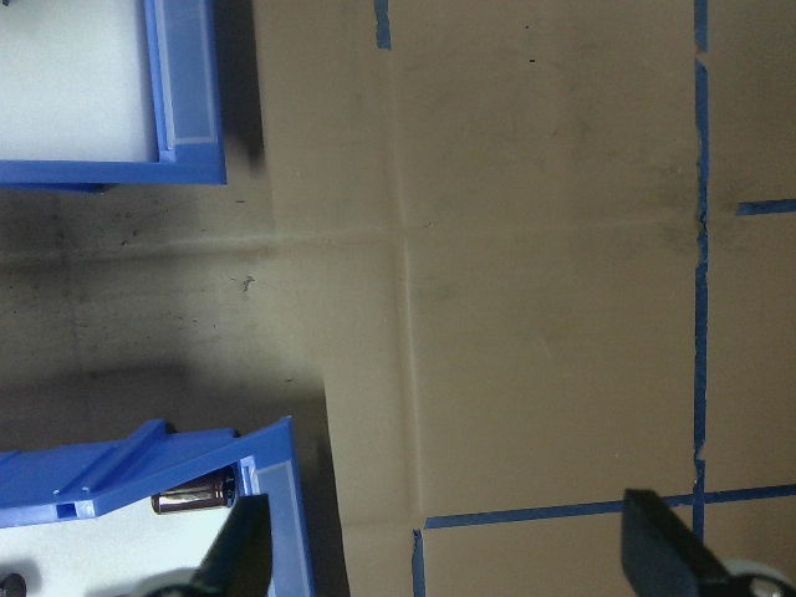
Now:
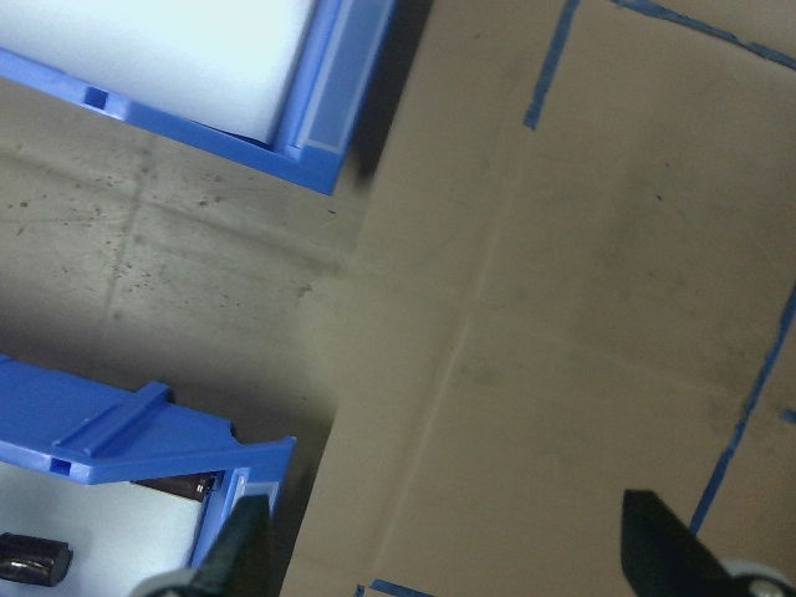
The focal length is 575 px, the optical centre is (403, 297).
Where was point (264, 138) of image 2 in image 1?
[145, 158]
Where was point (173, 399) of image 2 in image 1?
[173, 430]
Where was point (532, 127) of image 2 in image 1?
[387, 46]
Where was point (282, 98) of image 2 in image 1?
[148, 116]
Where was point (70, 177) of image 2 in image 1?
[0, 268]
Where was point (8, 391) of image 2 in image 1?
[15, 473]
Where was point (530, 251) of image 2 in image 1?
[434, 160]
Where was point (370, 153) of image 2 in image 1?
[250, 133]
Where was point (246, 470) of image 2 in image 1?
[251, 458]
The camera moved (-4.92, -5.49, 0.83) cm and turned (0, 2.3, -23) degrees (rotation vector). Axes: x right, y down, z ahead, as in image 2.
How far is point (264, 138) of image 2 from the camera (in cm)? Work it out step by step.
In image 1: (145, 158)
Lens distortion: small
Corrected for the turn = (145, 158) rotated by (0, -2.3, 23) degrees = (194, 60)
Parallax in y = 60 - 138 = -78 px
Pixels from centre = 60 - 297 = -237 px
Depth = (focal length × move down - pixels from centre × move ahead) / parallax = (575 × (-5.49) - (-237) × 0.83) / (-78) = (-3156.75 - (-196.71)) / (-78) = -2960.04 / (-78) = 37.9 cm
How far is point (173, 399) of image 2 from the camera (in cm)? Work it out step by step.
In image 1: (173, 430)
Lens distortion: small
Corrected for the turn = (173, 430) rotated by (0, -2.3, 23) degrees = (112, 326)
Parallax in y = 326 - 399 = -73 px
Pixels from centre = 326 - 297 = 29 px
Depth = (focal length × move down - pixels from centre × move ahead) / parallax = (575 × (-5.49) - 29 × 0.83) / (-73) = (-3156.75 - 24.07) / (-73) = -3180.82 / (-73) = 43.6 cm
